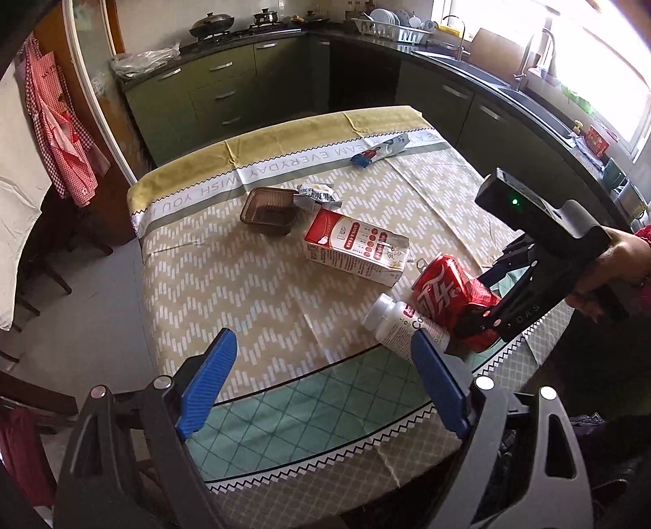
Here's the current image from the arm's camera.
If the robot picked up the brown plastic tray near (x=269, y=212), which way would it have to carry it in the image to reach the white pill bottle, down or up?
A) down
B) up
A
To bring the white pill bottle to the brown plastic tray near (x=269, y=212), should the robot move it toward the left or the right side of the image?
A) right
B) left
B
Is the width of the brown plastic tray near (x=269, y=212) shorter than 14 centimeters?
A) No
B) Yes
B
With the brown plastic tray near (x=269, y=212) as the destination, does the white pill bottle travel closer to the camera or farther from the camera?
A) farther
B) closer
A
